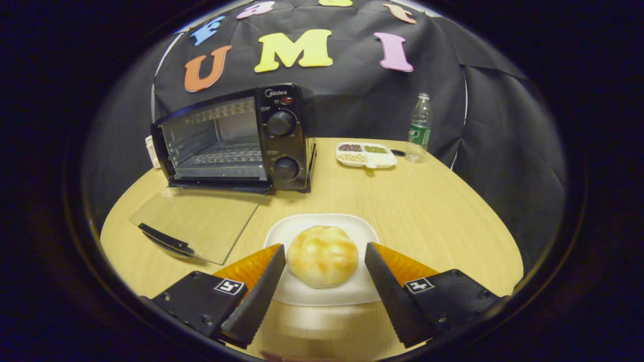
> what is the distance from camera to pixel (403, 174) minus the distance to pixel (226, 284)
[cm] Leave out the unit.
28.7
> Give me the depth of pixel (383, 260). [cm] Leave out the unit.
10.5
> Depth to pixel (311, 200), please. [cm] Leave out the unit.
27.5
